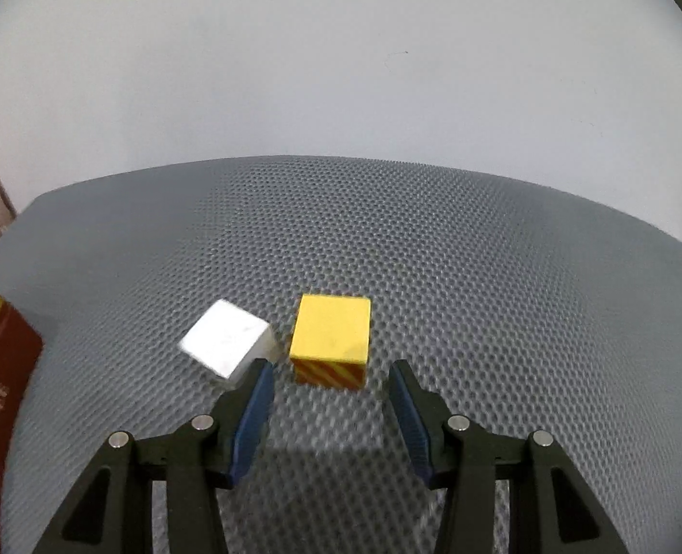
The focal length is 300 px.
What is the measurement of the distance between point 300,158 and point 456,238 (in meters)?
0.17

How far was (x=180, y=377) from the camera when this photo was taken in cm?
12.9

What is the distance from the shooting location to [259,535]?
8.3 cm

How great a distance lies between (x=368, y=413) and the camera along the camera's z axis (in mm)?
120

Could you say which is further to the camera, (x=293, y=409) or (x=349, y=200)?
(x=349, y=200)

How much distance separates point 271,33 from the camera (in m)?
0.19

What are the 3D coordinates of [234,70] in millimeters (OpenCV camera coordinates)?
(-98, -194, 217)

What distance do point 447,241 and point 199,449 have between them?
184 millimetres

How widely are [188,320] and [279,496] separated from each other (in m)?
0.11

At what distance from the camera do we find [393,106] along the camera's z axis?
229 mm

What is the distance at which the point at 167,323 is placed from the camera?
150 millimetres

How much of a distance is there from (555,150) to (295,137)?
0.26 m

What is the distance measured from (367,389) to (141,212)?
10.06 inches

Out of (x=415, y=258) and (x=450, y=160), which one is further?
(x=450, y=160)

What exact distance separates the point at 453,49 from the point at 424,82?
0.138ft

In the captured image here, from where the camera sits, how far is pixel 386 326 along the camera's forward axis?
151 millimetres

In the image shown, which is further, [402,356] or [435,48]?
[435,48]

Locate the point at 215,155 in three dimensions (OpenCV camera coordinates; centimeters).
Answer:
(-13.7, -13.4, 28.7)

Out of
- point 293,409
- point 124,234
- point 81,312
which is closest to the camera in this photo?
point 293,409

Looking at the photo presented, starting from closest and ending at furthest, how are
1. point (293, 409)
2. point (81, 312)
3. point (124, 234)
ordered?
point (293, 409)
point (81, 312)
point (124, 234)

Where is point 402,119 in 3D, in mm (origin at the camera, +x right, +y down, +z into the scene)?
(56, -141, 237)

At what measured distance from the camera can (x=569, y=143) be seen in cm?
20.7

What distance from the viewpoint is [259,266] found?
0.593ft
